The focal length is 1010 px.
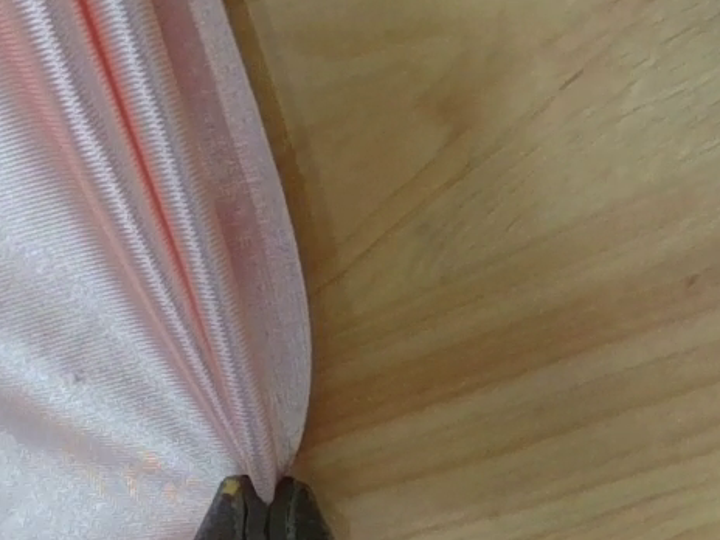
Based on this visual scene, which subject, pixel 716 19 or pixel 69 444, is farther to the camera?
pixel 69 444

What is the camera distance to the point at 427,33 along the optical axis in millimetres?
133

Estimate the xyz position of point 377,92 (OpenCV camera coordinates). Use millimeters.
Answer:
(2, -23, 136)

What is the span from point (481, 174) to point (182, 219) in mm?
41

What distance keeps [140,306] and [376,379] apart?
0.036m

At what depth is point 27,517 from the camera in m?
0.158

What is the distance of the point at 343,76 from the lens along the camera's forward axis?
136 mm

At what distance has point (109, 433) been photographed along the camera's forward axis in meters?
0.151

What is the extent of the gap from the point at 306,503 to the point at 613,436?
4.8cm

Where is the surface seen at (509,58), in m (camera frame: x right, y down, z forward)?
(0.019, -0.027, 0.134)

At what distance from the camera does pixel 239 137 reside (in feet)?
0.447

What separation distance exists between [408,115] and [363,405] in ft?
0.141

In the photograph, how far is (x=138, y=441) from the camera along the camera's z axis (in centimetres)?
15.1

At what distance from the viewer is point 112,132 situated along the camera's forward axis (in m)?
0.136

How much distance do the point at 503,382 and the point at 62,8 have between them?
7.9 cm

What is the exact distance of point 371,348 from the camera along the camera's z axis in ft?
0.483

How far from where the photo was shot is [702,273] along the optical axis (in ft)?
0.464

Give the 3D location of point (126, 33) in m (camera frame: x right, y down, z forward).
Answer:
(-0.030, -0.030, 0.130)

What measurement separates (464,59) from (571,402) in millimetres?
51
